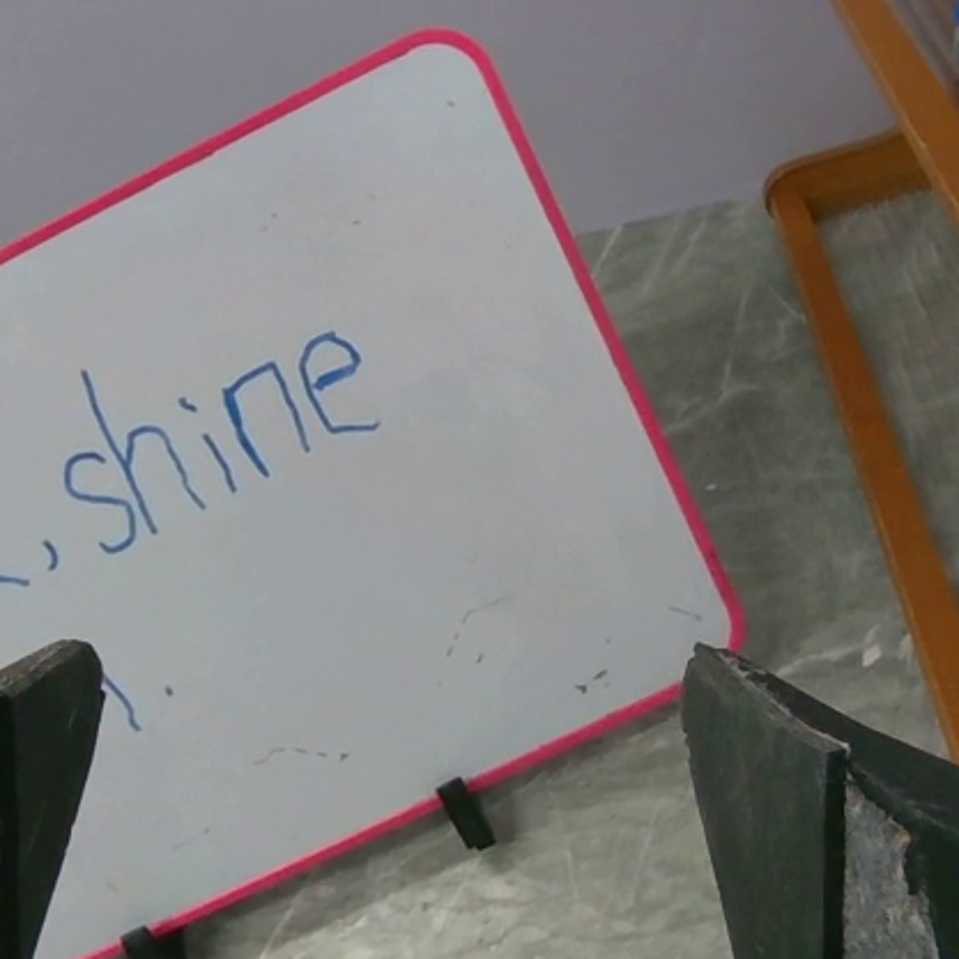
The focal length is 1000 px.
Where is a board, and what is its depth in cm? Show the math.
Position in the image: (449, 461)
Opposite edges: (29, 234), (352, 844)
Apparent span = √((352 − 29)² + (844 − 234)²) = 690 px
Actual span ≈ 29.6 cm
Depth = focal length × actual span / apparent span = 1000 × 29.6 / 690 = 42.9 cm
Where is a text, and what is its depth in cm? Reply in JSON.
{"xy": [81, 495], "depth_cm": 42.7}
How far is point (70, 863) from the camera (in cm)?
45.1
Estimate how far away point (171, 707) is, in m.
0.44
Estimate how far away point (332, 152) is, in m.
0.41
